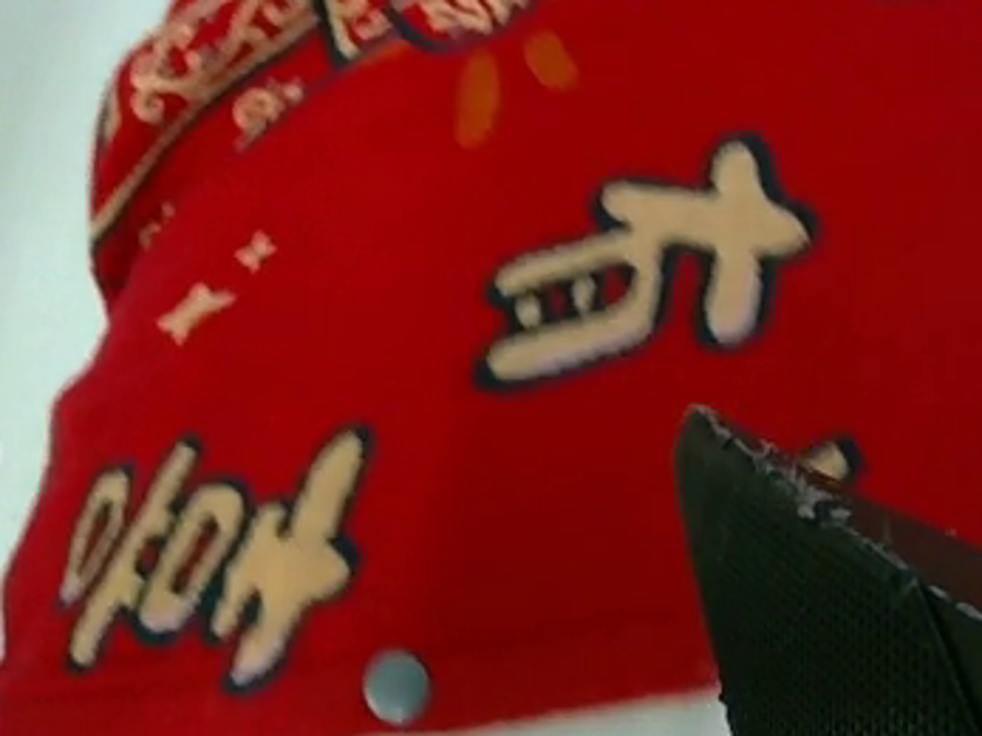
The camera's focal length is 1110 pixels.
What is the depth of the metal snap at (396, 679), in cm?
22.5
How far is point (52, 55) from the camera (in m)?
0.708
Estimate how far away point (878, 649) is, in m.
0.093
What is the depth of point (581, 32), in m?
0.297
